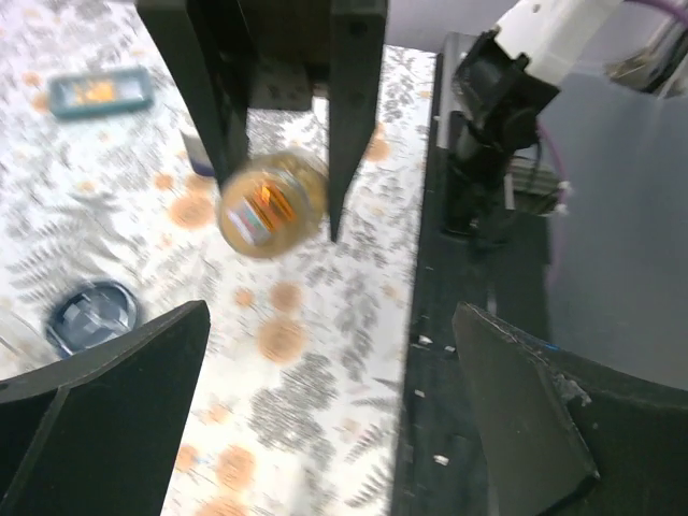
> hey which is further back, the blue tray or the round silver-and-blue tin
the blue tray
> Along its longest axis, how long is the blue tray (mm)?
118 millimetres
